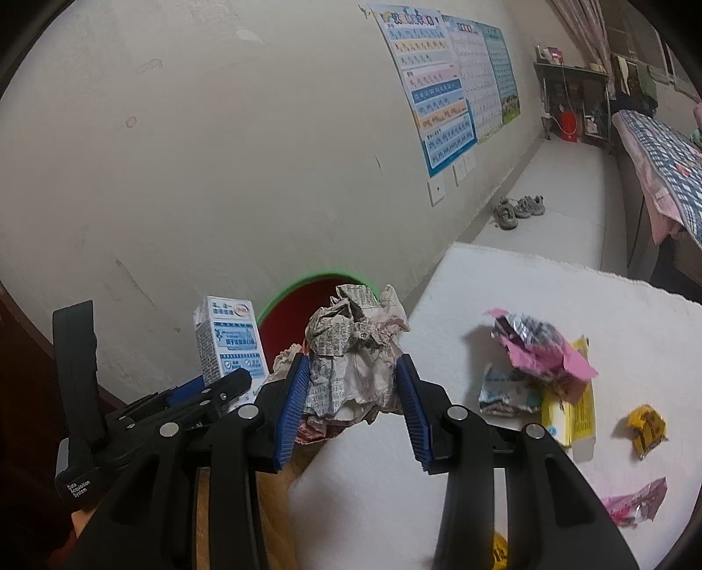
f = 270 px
How long would a straight line from pixel (427, 95) to pixel (355, 484) be? I need it in cm. Round it. Answer: 93 cm
Depth check: which is nearer the camera, pixel (297, 181) or pixel (165, 151)? Answer: Pixel (165, 151)
Tell me if pixel (355, 484) is nearer to the camera than 50 cm. Answer yes or no. Answer: Yes
Find the distance between pixel (471, 304) and pixel (165, 151). I need it in cm. Round it. Answer: 54 cm
